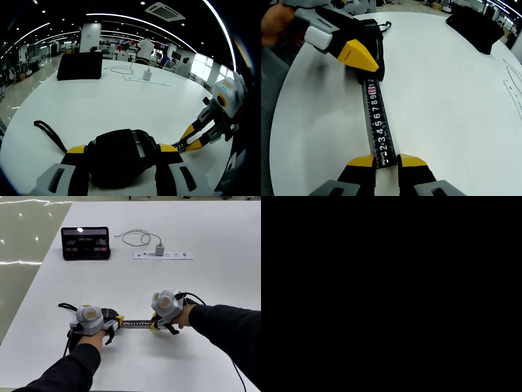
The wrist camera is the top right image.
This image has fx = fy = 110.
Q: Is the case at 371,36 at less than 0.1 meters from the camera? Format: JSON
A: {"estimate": false}
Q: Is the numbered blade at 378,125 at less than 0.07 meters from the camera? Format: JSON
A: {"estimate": false}
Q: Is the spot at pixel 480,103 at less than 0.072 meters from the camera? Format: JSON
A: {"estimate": false}
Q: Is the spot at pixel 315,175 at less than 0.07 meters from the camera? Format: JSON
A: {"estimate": false}
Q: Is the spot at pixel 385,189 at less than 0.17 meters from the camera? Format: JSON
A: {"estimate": true}
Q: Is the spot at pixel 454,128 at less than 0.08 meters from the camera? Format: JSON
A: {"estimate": false}
